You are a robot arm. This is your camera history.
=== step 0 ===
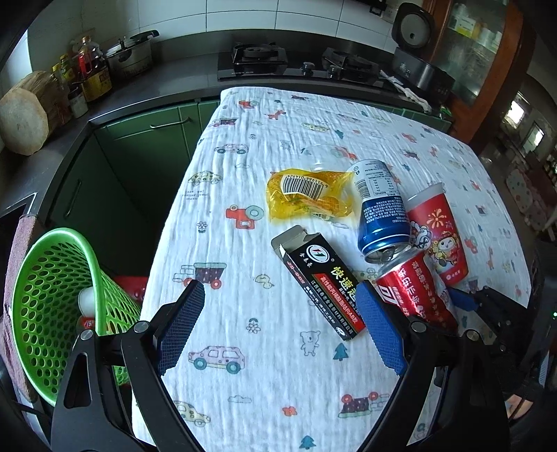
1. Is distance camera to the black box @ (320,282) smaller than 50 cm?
Yes
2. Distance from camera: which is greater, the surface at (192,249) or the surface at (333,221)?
The surface at (333,221)
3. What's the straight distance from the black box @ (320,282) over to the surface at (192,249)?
14.2 cm
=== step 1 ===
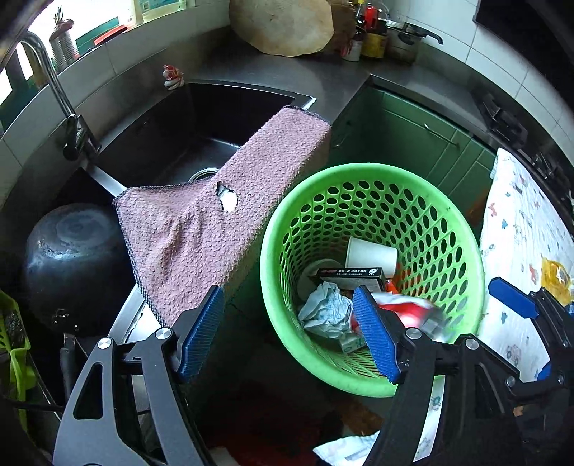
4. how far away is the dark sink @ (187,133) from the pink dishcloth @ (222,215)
44.5 cm
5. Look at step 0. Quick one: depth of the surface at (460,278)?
17.7 cm
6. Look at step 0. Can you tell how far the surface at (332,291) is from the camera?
19.6 cm
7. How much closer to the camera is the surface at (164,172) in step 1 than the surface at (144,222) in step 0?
35.7 cm
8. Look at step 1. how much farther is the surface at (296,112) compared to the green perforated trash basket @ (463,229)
13.1 cm
